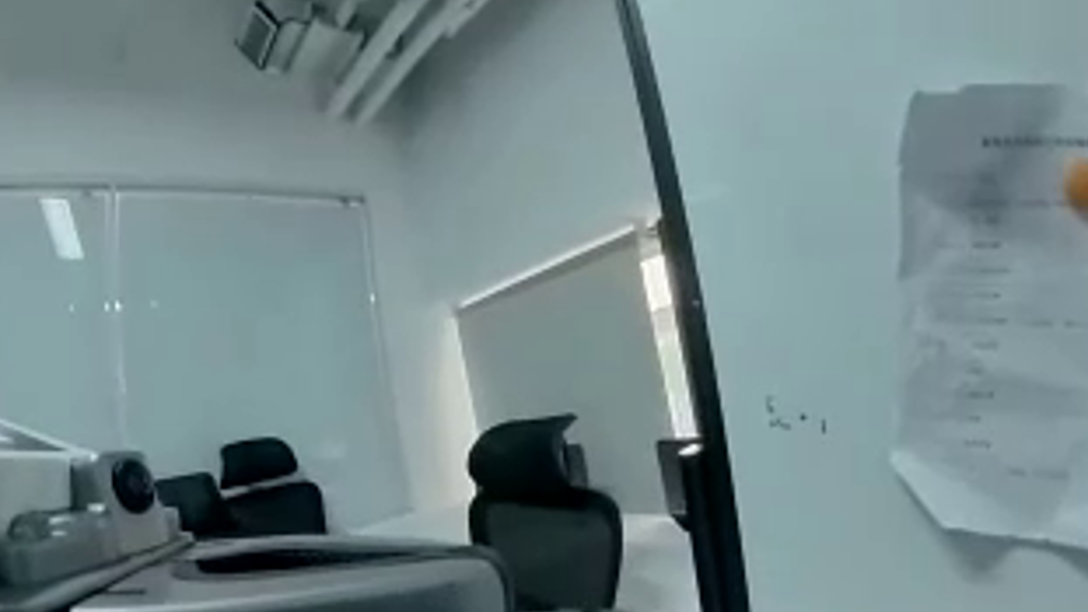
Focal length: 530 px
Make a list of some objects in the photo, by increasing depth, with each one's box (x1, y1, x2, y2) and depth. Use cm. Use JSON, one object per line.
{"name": "black office chair", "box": [469, 413, 623, 612], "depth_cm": 103.7}
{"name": "black office chair", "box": [157, 472, 241, 539], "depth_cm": 128.1}
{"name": "black office chair", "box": [220, 437, 329, 535], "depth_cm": 194.3}
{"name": "whiteboard", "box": [119, 192, 409, 532], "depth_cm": 210.4}
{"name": "whiteboard", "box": [458, 231, 672, 514], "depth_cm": 218.6}

